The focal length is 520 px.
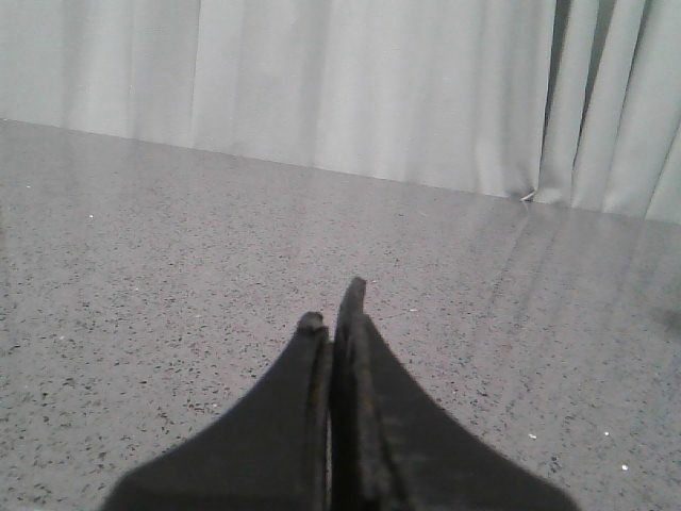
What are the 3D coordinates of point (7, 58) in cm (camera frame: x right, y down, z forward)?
(-46.6, -24.3, 73.4)

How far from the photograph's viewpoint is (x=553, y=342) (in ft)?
1.214

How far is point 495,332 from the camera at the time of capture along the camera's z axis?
0.369m

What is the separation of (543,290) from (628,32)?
46.7 centimetres

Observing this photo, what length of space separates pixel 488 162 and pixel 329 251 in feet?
1.324

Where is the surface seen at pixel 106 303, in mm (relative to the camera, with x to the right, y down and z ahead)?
(-145, 45, 326)

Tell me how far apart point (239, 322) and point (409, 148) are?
1.669 ft

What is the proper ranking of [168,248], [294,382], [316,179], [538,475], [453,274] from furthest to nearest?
[316,179]
[453,274]
[168,248]
[538,475]
[294,382]

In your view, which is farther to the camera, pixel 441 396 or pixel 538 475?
pixel 441 396

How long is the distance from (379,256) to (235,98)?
1.293 ft

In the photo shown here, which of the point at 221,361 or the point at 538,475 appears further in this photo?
the point at 221,361

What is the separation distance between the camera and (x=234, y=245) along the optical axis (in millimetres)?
449

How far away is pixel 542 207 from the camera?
0.774 meters

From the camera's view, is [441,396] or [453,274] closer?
[441,396]

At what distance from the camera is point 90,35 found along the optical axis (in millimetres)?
721

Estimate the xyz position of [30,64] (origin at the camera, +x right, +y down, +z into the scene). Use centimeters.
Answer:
(-43.5, -23.4, 73.6)

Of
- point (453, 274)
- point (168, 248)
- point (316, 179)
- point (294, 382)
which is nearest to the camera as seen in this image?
point (294, 382)

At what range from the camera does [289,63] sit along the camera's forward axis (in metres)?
0.737

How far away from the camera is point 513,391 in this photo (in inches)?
11.93

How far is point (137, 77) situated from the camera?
2.428 ft

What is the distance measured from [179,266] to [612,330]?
333mm

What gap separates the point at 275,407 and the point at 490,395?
24.6cm

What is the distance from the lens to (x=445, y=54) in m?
0.729
